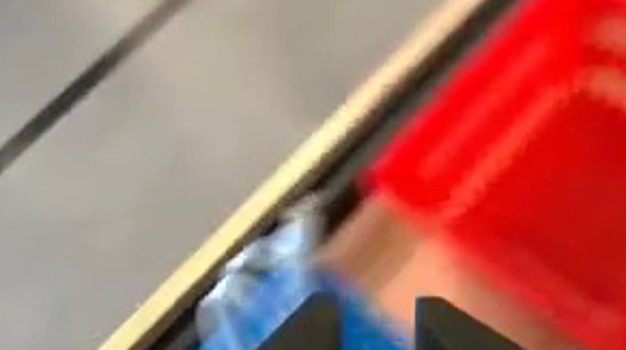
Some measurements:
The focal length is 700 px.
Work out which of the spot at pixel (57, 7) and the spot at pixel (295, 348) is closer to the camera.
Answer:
spot at pixel (295, 348)
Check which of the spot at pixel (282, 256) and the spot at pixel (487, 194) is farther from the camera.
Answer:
spot at pixel (487, 194)
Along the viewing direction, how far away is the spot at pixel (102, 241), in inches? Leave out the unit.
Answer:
53
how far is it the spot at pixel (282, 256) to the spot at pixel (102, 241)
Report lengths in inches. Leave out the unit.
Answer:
47
